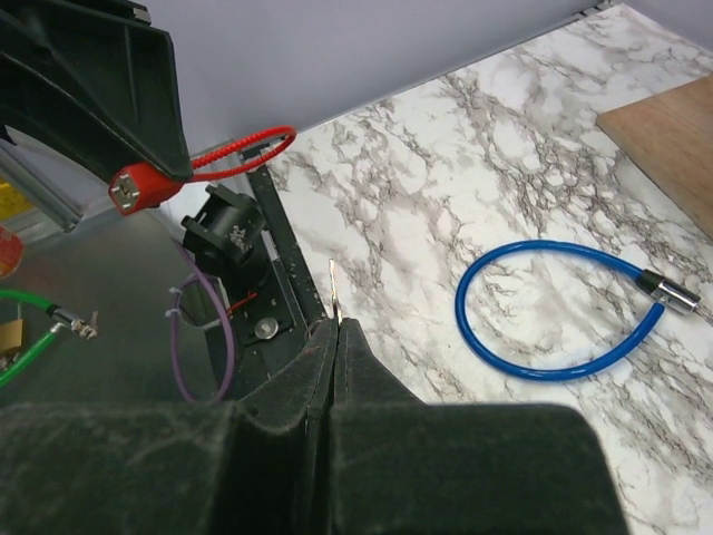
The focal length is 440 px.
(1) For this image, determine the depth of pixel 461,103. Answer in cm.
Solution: ~71.2cm
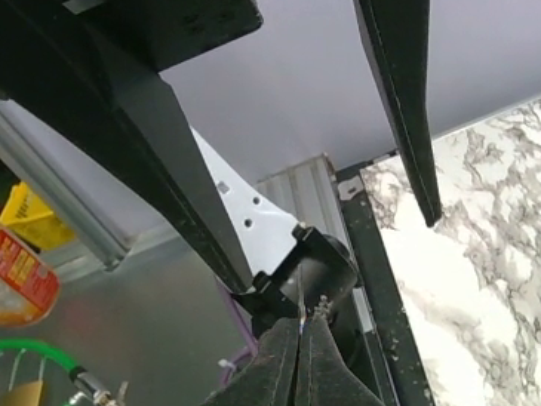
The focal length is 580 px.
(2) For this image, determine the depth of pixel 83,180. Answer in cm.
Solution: ~72.0cm
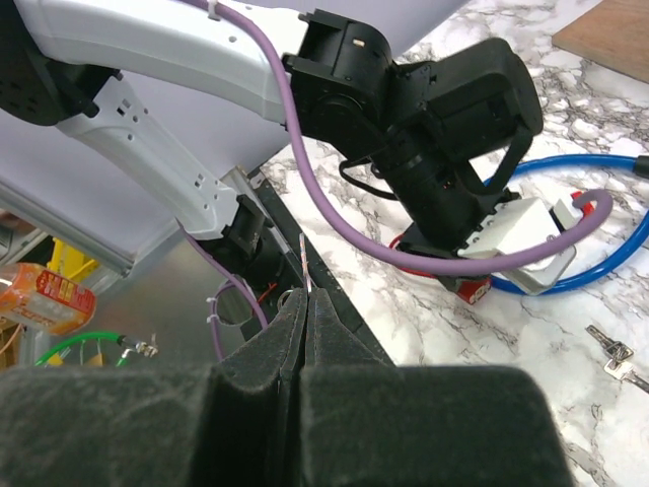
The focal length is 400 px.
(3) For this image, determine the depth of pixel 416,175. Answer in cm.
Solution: ~30.8cm
